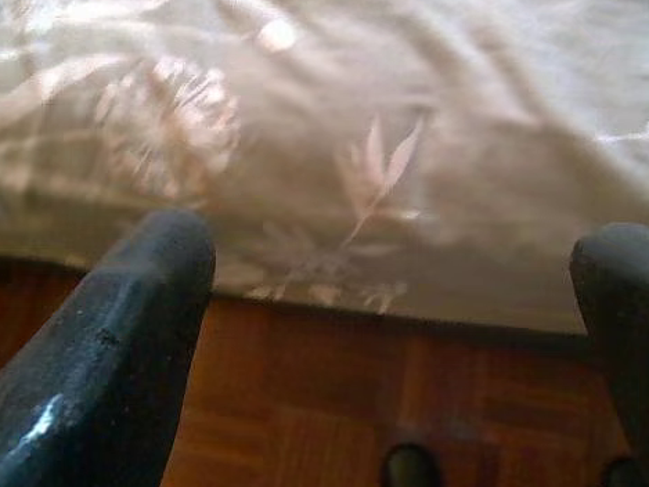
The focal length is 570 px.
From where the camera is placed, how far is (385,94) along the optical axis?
0.300 meters

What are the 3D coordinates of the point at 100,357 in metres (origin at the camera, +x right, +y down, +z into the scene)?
(-0.025, 0.012, 0.062)

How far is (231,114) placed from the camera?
1.024ft

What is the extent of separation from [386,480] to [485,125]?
0.516 meters

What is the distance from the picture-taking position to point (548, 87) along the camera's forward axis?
289mm

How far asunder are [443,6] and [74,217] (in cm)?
26.2

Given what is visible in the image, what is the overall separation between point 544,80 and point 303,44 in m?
0.134

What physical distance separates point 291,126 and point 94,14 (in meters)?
0.136

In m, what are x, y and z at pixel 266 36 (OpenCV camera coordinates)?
(-0.034, -0.118, 0.312)

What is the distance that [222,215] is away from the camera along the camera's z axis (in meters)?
0.338

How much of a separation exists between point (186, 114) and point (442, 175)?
148mm

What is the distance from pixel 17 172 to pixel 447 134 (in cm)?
25.6

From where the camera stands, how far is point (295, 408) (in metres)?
0.717

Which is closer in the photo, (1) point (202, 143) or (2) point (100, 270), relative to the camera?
(2) point (100, 270)

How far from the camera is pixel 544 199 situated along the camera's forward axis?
0.964 ft

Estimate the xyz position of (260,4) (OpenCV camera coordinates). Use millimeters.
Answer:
(-37, -138, 316)

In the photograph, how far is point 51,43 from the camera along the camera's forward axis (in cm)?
32.3

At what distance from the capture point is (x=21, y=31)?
325 mm

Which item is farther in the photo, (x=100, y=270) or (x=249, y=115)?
(x=249, y=115)

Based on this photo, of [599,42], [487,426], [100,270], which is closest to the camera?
[100,270]

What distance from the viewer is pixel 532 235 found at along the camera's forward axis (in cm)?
30.3

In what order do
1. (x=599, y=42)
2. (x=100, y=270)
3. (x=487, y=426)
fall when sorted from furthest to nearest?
(x=487, y=426) > (x=599, y=42) > (x=100, y=270)

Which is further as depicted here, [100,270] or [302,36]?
[302,36]
